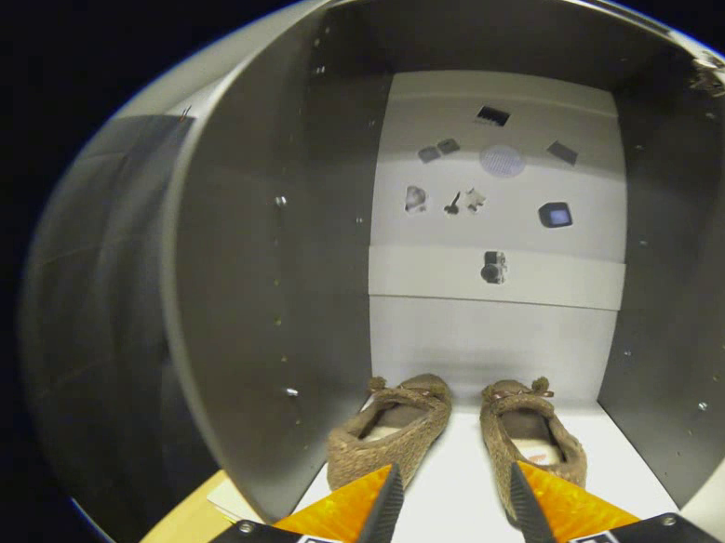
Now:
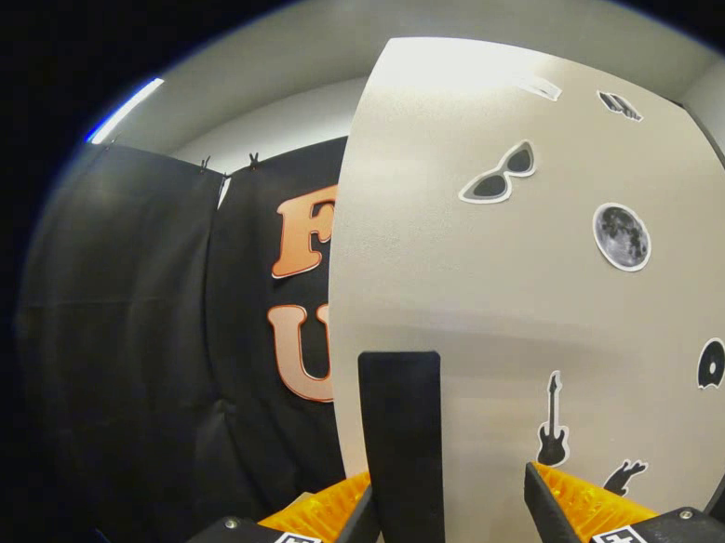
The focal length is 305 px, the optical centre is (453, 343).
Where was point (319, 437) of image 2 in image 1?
hidden
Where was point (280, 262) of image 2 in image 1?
hidden
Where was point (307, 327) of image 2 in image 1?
hidden
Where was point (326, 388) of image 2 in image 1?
hidden
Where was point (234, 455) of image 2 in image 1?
hidden
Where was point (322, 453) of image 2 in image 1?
hidden
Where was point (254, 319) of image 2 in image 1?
hidden
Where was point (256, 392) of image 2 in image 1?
hidden
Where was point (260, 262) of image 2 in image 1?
hidden
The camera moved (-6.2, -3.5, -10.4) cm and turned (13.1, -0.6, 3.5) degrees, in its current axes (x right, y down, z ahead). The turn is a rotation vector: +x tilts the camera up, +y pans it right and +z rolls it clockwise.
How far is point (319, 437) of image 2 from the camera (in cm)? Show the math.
Same point in image 1: hidden, so can't triangulate
Estimated depth ≈ 72.2 cm
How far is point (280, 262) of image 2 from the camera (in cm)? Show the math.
Same point in image 1: hidden, so can't triangulate
Estimated depth ≈ 73.0 cm
